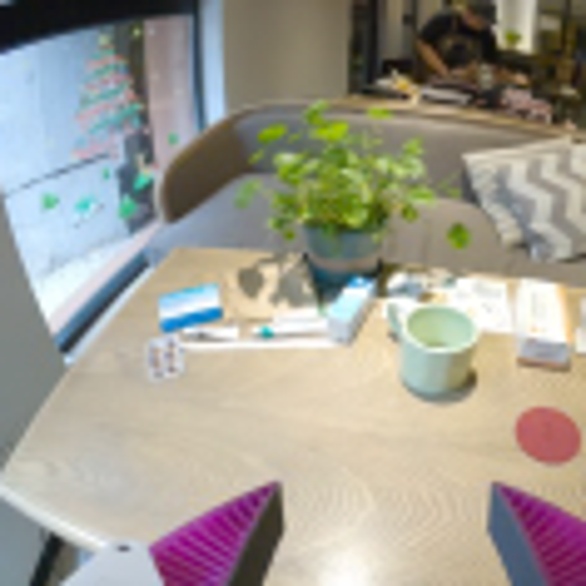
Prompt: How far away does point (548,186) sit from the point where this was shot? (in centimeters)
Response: Estimated at 121.3cm.

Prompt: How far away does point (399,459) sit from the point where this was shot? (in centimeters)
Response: Estimated at 45.8cm.

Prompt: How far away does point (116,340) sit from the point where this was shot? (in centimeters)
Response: Estimated at 68.8cm.

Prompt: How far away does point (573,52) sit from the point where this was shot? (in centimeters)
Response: Estimated at 427.6cm.

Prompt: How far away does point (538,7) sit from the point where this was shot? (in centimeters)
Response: Estimated at 417.8cm.

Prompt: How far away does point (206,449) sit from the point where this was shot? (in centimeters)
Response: Estimated at 49.7cm.

